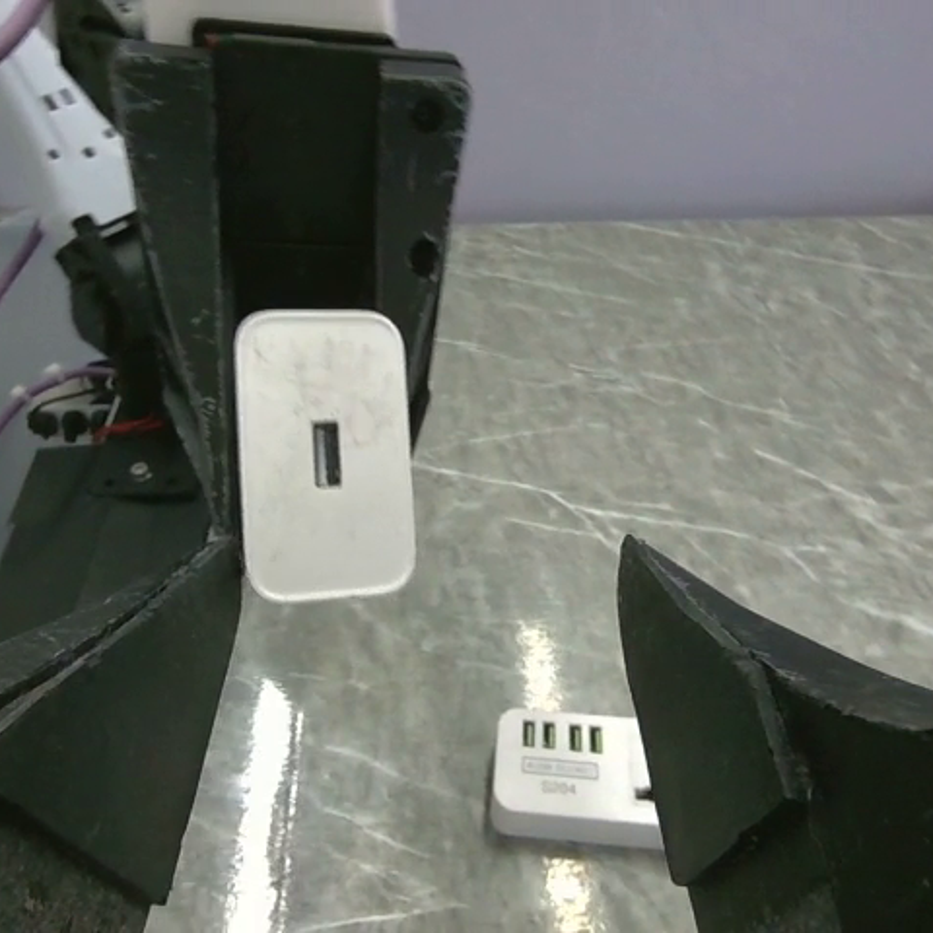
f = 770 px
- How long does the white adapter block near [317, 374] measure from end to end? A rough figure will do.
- Roughly 5 cm at its longest.
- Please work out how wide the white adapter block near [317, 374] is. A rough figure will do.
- 3 cm, roughly.
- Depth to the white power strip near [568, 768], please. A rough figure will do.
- About 35 cm.
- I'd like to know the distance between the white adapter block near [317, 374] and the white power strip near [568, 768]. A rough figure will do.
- Estimated: 27 cm.
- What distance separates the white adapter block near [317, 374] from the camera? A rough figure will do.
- I'd estimate 14 cm.
